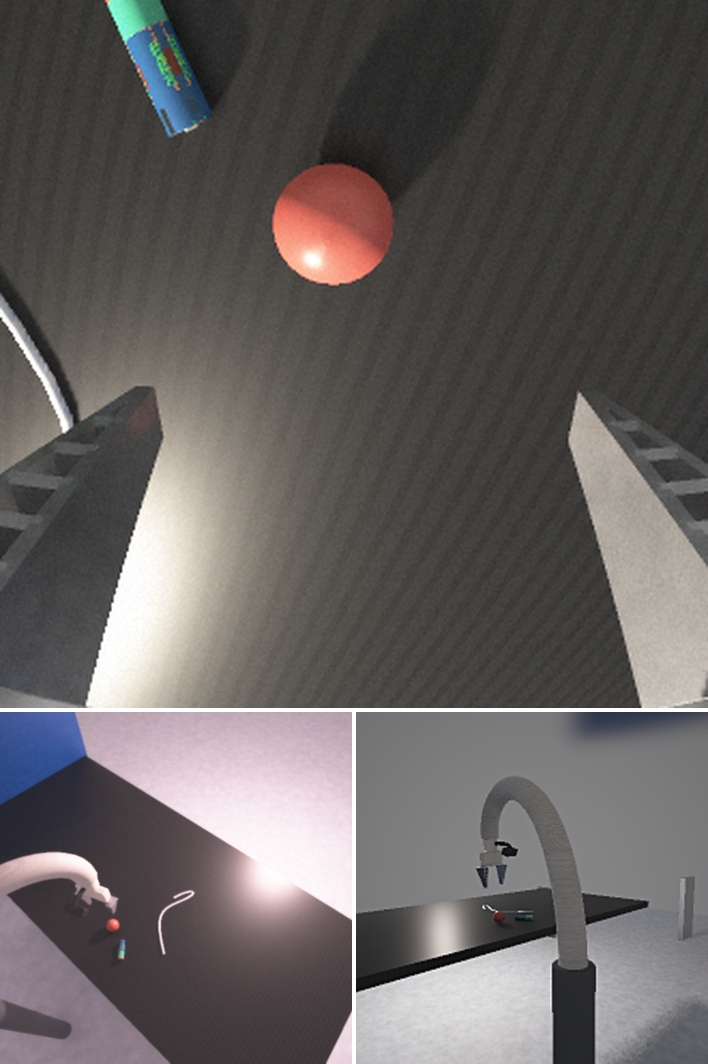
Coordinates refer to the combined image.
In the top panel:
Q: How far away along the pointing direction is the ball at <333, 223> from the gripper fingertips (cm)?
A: 9.4 centimeters
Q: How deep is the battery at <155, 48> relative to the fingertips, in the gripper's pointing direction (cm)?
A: 12.2 centimeters
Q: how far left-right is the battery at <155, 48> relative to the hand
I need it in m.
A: 0.076 meters to the left
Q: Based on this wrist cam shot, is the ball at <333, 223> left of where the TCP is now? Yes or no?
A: Yes
